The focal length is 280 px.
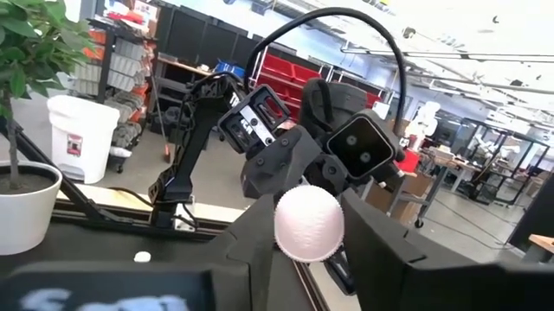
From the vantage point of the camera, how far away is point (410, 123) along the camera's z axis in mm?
3333

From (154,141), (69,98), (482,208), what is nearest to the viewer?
(69,98)

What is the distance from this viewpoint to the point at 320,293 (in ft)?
2.173

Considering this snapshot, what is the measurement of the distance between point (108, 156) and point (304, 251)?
275.4 centimetres

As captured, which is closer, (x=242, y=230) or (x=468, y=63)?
(x=242, y=230)

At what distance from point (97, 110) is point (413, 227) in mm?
3689

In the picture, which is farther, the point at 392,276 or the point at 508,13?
the point at 508,13

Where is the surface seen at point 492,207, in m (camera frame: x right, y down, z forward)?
(4.263, 1.012, 5.499)

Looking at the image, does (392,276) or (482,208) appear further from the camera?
(482,208)

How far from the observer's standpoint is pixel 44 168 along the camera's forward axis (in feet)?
1.804

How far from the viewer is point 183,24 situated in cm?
398.7

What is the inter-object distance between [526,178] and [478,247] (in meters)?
2.698

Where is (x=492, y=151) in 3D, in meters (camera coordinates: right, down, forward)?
(4.088, -0.103, 5.254)

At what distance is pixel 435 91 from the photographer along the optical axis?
5327 millimetres

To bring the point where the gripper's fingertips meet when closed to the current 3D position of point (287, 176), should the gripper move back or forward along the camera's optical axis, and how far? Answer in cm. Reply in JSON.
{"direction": "forward", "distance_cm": 6.8}

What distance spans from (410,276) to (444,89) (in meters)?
6.258

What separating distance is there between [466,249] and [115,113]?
4.169m

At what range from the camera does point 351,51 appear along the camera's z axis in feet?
16.682

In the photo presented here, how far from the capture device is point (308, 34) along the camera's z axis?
191.13 inches

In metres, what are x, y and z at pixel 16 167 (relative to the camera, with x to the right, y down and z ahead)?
(-0.469, 0.018, 0.494)

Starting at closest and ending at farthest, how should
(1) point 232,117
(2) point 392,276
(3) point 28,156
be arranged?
1. (2) point 392,276
2. (1) point 232,117
3. (3) point 28,156

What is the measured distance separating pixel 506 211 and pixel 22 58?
6994 mm

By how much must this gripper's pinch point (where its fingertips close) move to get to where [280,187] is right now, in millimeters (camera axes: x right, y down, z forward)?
(-9, 0, 61)

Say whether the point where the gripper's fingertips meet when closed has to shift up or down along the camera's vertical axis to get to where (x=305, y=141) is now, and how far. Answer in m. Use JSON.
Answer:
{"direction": "up", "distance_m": 0.031}

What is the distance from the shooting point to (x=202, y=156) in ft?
11.772

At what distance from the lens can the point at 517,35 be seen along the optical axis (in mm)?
4000

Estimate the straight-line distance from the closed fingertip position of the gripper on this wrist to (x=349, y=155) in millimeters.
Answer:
143
